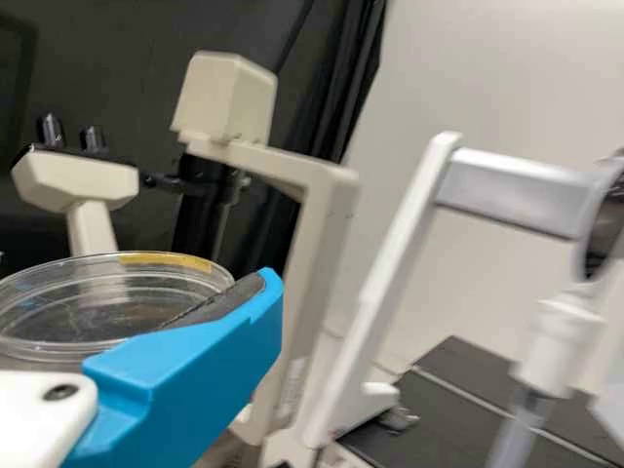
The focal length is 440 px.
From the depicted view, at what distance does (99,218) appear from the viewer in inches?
16.14

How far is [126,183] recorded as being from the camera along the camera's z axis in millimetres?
436

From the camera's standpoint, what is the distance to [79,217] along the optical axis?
398mm

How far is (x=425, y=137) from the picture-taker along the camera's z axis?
85.0 cm

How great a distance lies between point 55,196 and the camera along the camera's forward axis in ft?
1.288

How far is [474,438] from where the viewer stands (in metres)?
0.407

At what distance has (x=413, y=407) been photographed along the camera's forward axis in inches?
16.98

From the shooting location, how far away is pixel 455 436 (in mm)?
401
